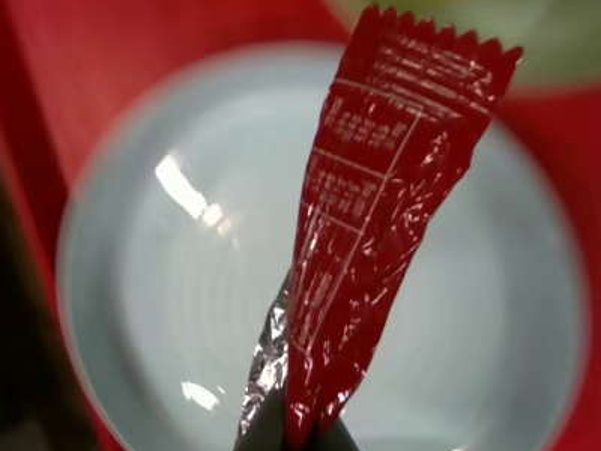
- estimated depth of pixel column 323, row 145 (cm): 7
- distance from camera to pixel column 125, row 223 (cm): 19
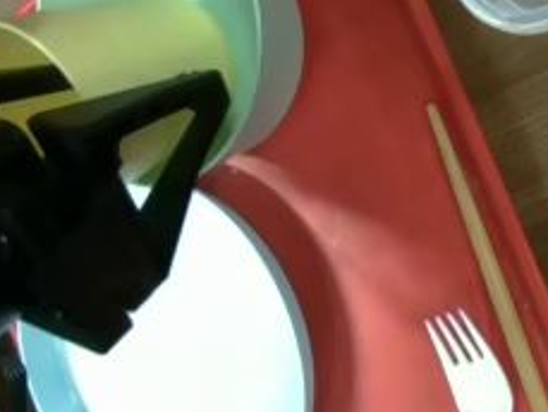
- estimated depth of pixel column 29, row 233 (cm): 24
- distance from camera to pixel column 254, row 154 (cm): 36
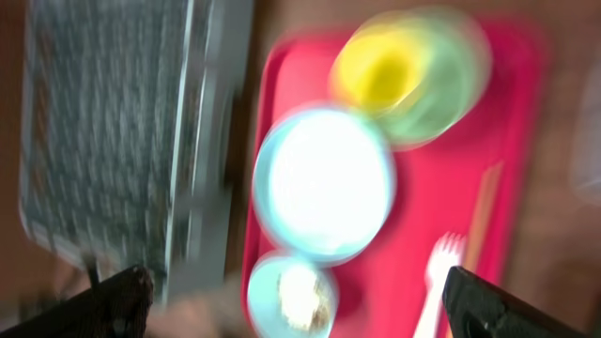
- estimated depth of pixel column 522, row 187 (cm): 29
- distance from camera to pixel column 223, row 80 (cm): 42
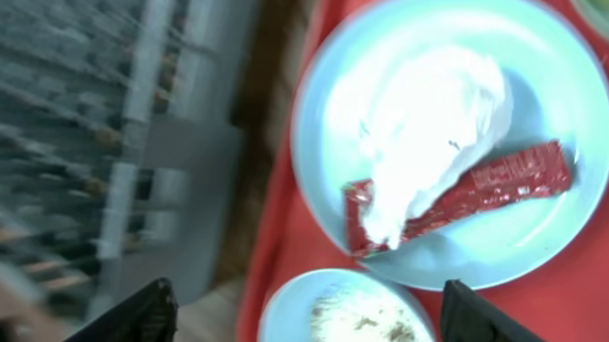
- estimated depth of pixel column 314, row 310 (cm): 30
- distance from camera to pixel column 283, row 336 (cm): 30
